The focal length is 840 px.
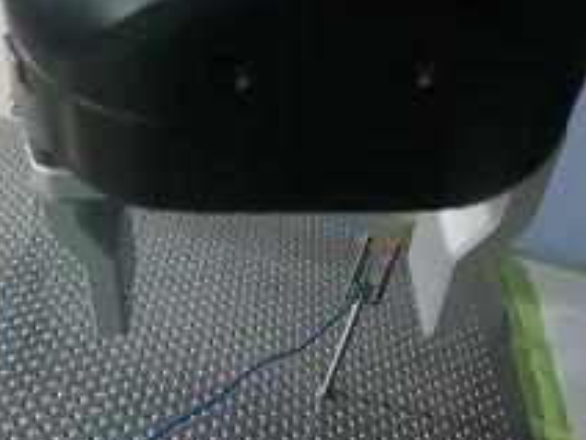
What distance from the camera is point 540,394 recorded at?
858 mm

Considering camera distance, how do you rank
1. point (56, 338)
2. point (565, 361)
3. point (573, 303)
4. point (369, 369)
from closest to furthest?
point (56, 338) < point (369, 369) < point (565, 361) < point (573, 303)

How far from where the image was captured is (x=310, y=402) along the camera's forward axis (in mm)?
746

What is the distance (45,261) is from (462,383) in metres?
0.430

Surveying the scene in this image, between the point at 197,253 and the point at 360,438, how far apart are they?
11.50 inches

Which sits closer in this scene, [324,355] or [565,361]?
[324,355]

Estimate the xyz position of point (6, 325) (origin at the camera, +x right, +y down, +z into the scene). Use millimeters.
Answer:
(-253, 92, 720)

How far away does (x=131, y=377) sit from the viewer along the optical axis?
70.6 cm

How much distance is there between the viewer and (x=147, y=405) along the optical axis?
26.84 inches

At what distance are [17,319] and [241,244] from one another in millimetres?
297

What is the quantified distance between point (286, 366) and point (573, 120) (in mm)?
844

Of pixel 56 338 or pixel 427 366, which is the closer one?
pixel 56 338

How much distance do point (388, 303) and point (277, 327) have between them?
0.155 m

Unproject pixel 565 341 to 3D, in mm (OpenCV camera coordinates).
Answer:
(301, 137, 964)

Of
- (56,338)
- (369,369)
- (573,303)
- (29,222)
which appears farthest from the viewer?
(573,303)

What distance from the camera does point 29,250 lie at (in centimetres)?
82.7

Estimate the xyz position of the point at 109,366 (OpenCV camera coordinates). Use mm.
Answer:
(-159, 127, 712)

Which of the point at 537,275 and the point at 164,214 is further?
the point at 537,275

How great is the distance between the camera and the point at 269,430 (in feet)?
2.295

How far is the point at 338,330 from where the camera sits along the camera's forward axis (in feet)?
2.816

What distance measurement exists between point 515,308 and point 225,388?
0.417m

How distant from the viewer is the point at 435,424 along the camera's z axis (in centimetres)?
76.7

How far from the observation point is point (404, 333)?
0.885 m
